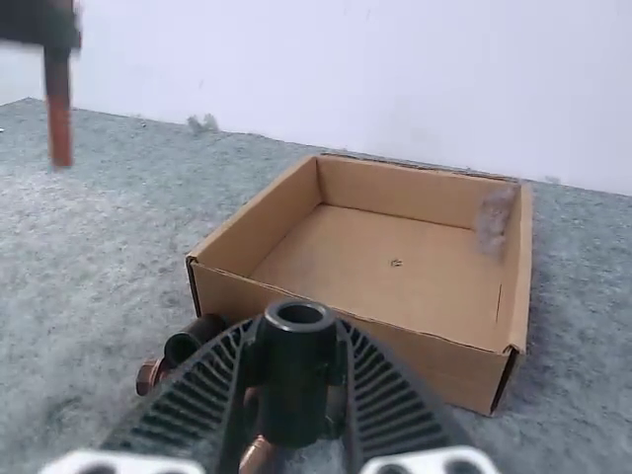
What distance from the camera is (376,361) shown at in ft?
0.33

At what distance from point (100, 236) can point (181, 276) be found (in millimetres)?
84

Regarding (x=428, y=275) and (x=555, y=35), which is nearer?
(x=428, y=275)

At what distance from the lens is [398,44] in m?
0.39

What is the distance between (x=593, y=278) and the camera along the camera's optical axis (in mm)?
269

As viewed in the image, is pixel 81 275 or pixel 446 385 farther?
pixel 81 275

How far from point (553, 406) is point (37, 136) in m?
0.55

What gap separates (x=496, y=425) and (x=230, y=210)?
0.24 metres

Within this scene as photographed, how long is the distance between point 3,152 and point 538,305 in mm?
508

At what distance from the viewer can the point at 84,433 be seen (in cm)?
18.4

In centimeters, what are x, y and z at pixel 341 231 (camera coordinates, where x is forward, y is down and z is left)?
(31.5, -0.4, -1.1)

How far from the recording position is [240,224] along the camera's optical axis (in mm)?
254

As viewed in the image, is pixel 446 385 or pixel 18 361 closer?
pixel 446 385

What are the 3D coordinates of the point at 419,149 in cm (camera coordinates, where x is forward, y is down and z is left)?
(42.2, -8.3, -8.8)

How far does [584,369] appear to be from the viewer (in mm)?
210

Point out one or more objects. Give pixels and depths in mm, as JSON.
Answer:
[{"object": "black sleeve", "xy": [296, 380], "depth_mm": 112}, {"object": "bolt", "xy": [148, 376], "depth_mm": 195}, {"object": "pale wall", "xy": [395, 59], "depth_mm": 393}]

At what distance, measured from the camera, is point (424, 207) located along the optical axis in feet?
1.04

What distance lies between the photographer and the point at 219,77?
0.47 m
